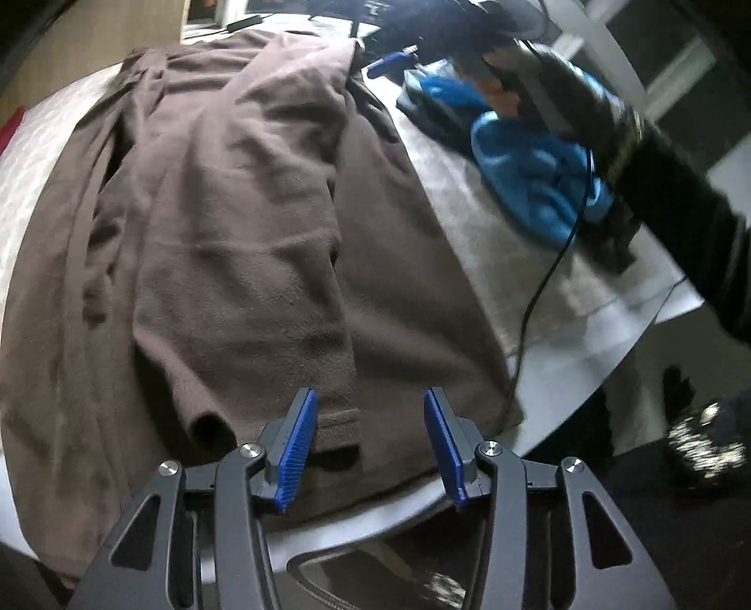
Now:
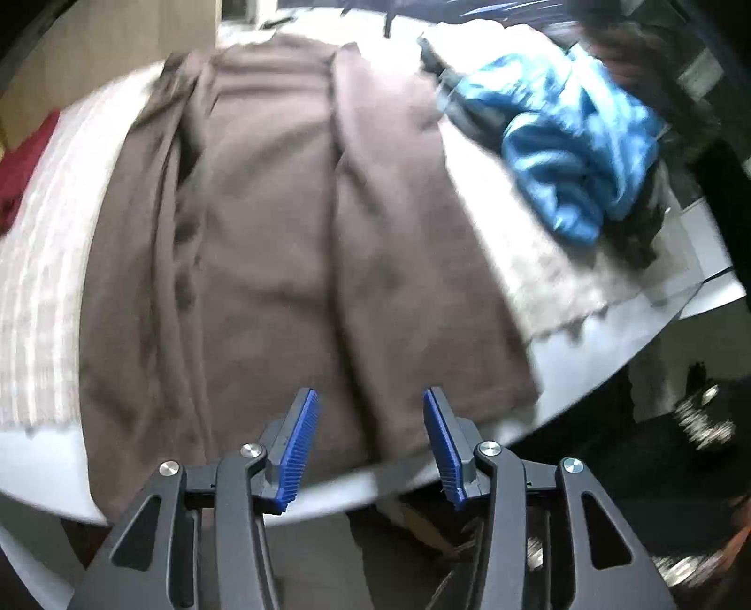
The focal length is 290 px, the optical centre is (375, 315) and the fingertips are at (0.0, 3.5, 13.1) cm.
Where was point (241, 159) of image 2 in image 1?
[175, 155]
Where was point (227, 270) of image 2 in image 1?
[148, 278]
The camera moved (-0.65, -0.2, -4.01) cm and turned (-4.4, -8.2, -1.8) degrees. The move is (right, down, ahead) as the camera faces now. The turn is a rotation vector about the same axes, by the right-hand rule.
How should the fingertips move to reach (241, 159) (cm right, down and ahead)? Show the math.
In image 1: (175, 155)
Lens distortion: too large to triangulate
Estimated depth: about 20.4 cm
Right of the camera: about -11.6 cm
Down from the camera: about -13.5 cm
From the fingertips = (right, down, depth) - fingertips = (-11.6, -13.5, 20.4) - (0.0, 3.5, 13.1) = (-11.6, -17.0, 7.3) cm
Between the fingers? no
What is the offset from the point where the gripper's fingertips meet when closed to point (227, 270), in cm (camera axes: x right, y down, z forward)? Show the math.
In image 1: (148, 278)
Lens distortion: too large to triangulate
Estimated depth: about 17.7 cm
Right of the camera: about -10.0 cm
Down from the camera: about -3.0 cm
From the fingertips = (right, down, depth) - fingertips = (-10.0, -3.0, 17.7) - (0.0, 3.5, 13.1) = (-10.0, -6.5, 4.6) cm
Between the fingers? no
